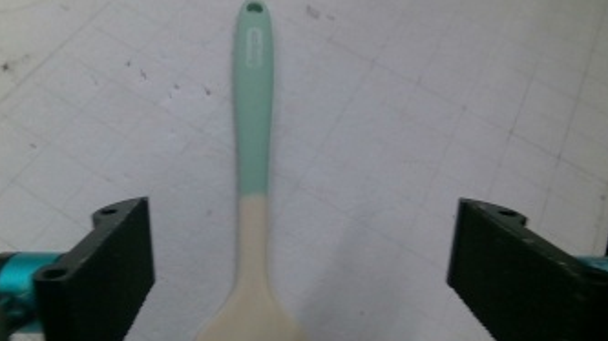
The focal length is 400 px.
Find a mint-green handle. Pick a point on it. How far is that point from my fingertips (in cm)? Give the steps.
Where the fingertips would meet: at (296, 226), depth ~ 11.4 cm
Mint-green handle: at (252, 41), depth ~ 19.1 cm
Forward = object depth - fingertip depth = 19.1 - 11.4 = 7.7 cm
Right of the fingertips ~ -1.5 cm
Down from the fingertips ~ -8.5 cm
Straight-line distance = sqrt(forward**2 + right**2 + down**2) = sqrt(7.7**2 + (-1.5)**2 + (-8.5)**2) = 11.6 cm
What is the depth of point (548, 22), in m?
0.215
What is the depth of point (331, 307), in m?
0.145
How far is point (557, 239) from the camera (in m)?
0.163
